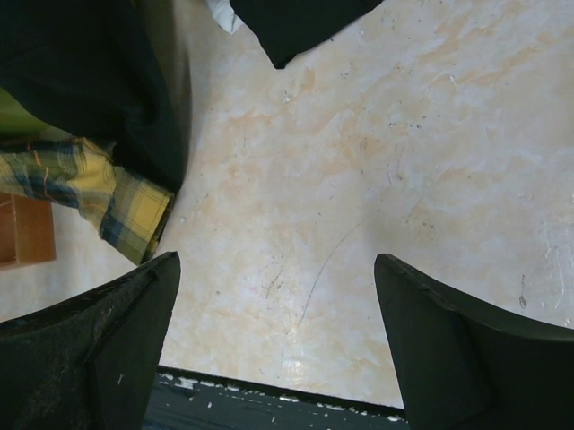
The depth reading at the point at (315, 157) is 0.31 m.
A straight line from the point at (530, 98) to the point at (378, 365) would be 0.22 m long.
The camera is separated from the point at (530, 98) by 0.23 m.
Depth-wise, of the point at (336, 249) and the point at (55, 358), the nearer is the point at (55, 358).
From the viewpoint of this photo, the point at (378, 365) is 0.28 m away.
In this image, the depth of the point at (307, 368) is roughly 0.31 m.
